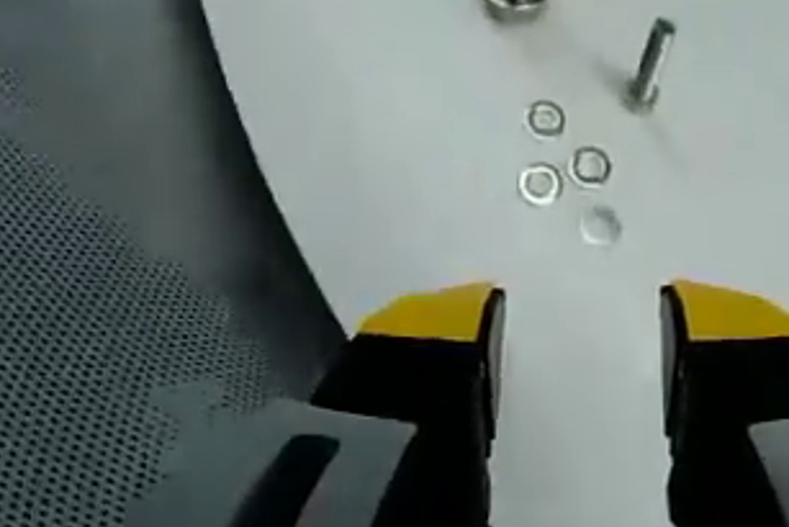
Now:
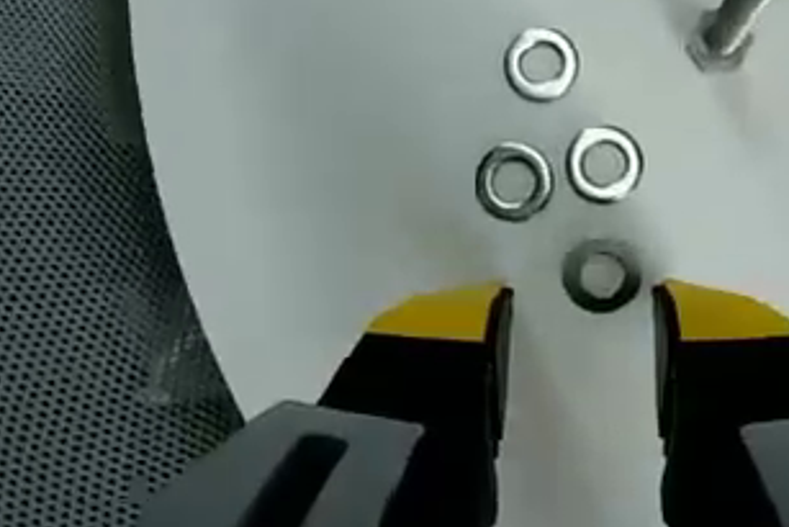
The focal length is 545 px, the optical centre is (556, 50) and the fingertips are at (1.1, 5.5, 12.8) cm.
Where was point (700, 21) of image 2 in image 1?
[627, 88]
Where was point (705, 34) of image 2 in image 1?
[631, 90]
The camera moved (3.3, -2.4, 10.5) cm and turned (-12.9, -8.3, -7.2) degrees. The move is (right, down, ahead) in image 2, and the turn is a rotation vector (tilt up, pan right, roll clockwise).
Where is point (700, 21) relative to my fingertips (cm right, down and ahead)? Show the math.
Same point in image 1: (627, 88)
Lens distortion: too large to triangulate
Depth by eye ≈ 14.7 cm
Right of the camera = (x - centre x) * depth / focal length = (700 - 556) * 14.7 / 545 = 3.9 cm
Down from the camera = (y - centre y) * depth / focal length = (21 - 50) * 14.7 / 545 = -0.8 cm
Offset = (right, down, depth) - fingertips = (3.9, -0.8, 14.7) - (1.1, 5.5, 12.8) = (2.8, -6.3, 1.9) cm
Is that point where the fingertips would close? no
